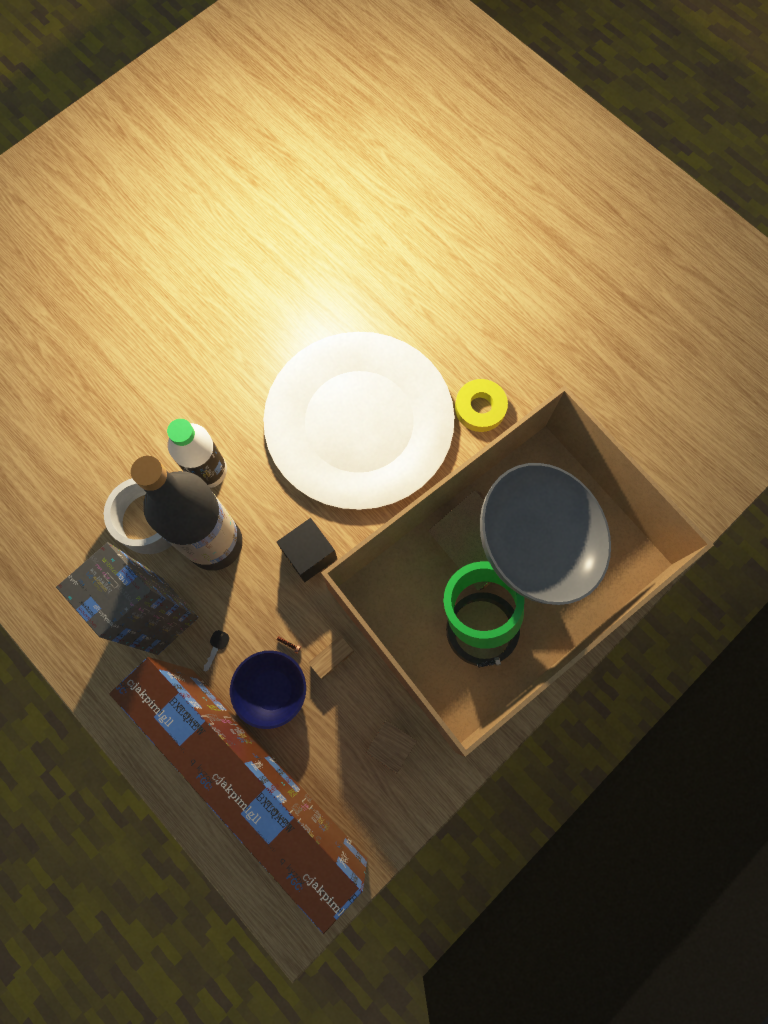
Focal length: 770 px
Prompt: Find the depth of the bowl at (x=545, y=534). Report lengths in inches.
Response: 36.6 inches

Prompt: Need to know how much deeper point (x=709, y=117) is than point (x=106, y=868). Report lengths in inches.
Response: 20.0 inches

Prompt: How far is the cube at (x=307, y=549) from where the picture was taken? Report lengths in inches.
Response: 37.9 inches

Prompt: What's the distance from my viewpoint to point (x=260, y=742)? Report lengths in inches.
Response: 37.5 inches

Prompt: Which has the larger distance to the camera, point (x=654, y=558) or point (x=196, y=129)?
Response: point (x=196, y=129)

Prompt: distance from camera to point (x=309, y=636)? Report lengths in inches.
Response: 38.9 inches

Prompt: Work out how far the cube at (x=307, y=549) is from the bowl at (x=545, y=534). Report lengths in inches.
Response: 11.6 inches

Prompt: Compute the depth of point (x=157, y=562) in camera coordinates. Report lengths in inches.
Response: 39.9 inches

